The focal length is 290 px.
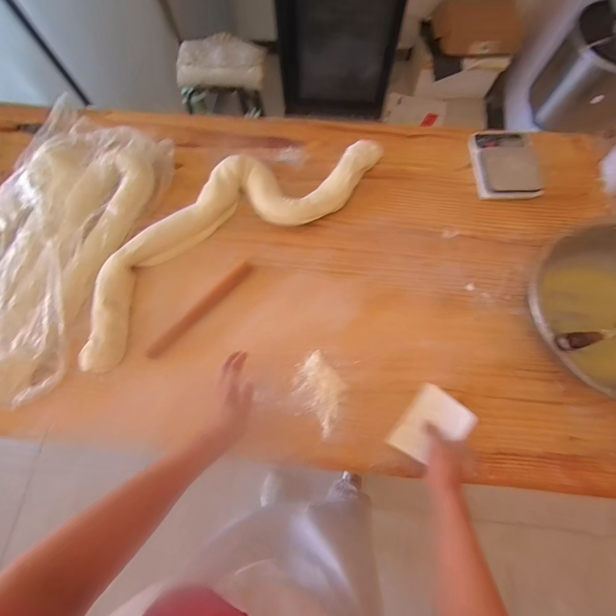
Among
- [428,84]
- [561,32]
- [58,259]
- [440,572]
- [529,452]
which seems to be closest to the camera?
[440,572]

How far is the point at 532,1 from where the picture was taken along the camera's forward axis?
1.272 m

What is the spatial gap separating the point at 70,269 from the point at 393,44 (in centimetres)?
128.6

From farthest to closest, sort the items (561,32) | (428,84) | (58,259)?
(428,84) > (561,32) > (58,259)

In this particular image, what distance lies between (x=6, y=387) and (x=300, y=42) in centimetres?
144.0

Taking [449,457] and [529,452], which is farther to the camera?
[529,452]

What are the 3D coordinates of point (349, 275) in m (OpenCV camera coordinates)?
(0.090, -0.070, 0.627)

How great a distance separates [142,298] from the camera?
61.1cm

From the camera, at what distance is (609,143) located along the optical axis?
1393 millimetres

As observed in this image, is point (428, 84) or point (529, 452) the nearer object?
point (529, 452)

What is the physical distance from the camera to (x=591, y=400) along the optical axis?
1.746 ft

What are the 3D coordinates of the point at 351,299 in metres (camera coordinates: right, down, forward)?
(0.090, -0.017, 0.607)

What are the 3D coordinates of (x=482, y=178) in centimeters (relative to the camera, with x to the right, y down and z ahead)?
(38.6, -28.5, 64.4)

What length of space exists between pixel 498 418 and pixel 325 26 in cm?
140.0

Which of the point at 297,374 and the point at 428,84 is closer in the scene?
the point at 297,374

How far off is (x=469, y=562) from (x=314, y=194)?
0.632 metres

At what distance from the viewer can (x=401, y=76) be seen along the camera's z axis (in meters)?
1.597

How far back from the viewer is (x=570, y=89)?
1.097 meters

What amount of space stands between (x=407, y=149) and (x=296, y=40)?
84.6 centimetres

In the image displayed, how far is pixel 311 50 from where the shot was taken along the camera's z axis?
1164 millimetres

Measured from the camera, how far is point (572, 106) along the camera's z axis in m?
1.104

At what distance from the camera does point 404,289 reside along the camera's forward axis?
617 mm

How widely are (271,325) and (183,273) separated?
231 mm
